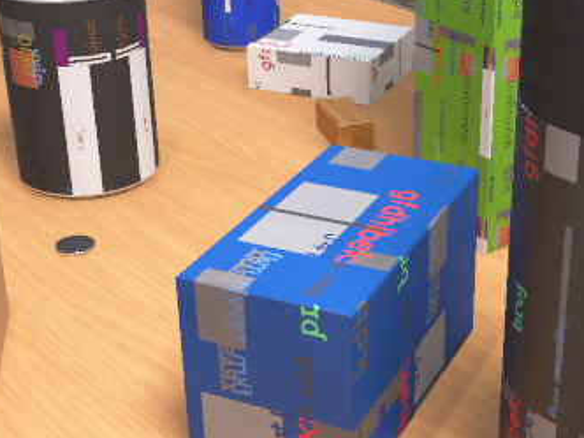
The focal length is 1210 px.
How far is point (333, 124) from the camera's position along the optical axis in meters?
0.668

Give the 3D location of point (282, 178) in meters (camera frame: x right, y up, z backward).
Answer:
(-0.005, 0.021, -0.644)

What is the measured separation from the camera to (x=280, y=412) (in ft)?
1.324

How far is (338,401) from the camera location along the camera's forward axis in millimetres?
390

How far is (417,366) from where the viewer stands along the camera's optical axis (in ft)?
1.450

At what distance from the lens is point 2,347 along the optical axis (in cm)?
49.9

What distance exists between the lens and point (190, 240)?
1.915ft

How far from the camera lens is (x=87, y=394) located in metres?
0.470

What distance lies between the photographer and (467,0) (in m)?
0.520

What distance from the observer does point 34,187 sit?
629mm
